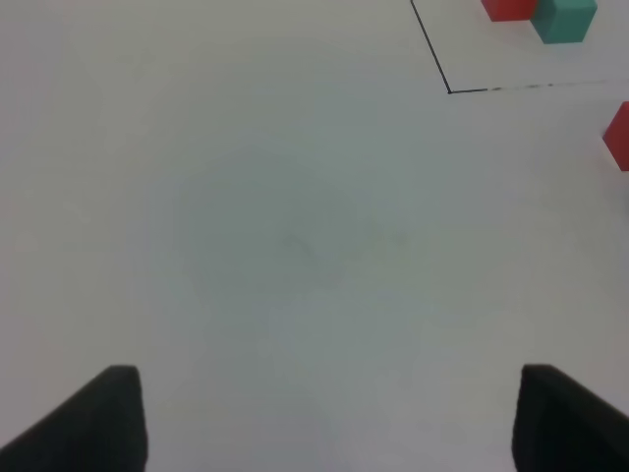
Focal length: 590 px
Right now, the red block seen at (614, 135) is 43.3cm from the gripper tips.
